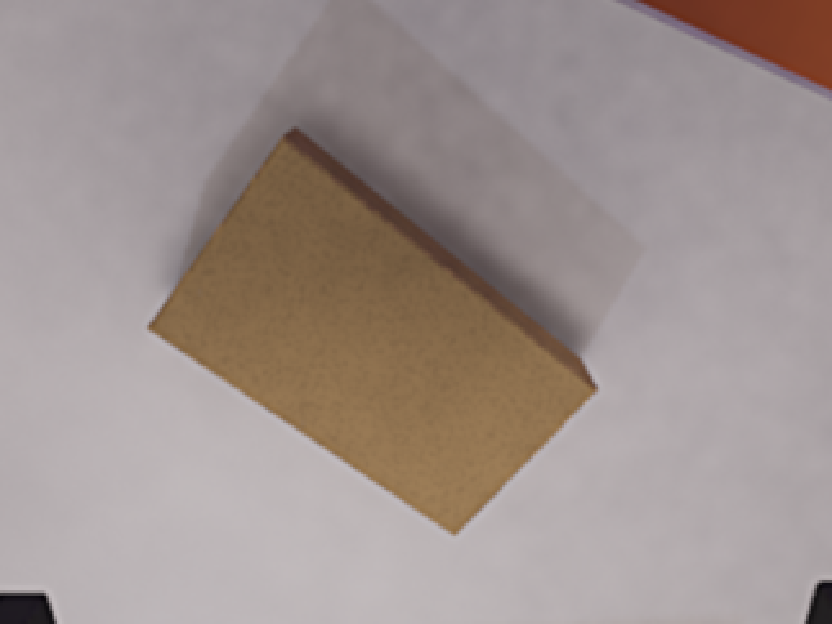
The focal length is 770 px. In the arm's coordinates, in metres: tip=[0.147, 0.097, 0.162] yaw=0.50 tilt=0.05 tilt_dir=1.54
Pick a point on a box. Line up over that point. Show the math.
Box: pixel (372, 339)
Spot straight below the gripper: (421, 373)
Error right in the image ~ -0.011 m
Error up in the image ~ 0.008 m
Image right, in the arm's axes = (cos(yaw), sin(yaw)) = (cos(0.50), sin(0.50)) = (0.878, 0.479)
Image up, in the arm's axes = (-sin(yaw), cos(yaw)) = (-0.479, 0.878)
Move = error right * image right + error up * image up = -0.011 * (0.878, 0.479) + 0.008 * (-0.479, 0.878) = (-0.013, 0.002) m
Goal = tip + move = (0.147, 0.097) + (-0.013, 0.002) = (0.134, 0.099) m
Length of the move = sqrt((-0.013)**2 + 0.002**2) = 0.013 m
Lined up to begin with (within 0.02 m)? 0.013 < 0.02, so yes
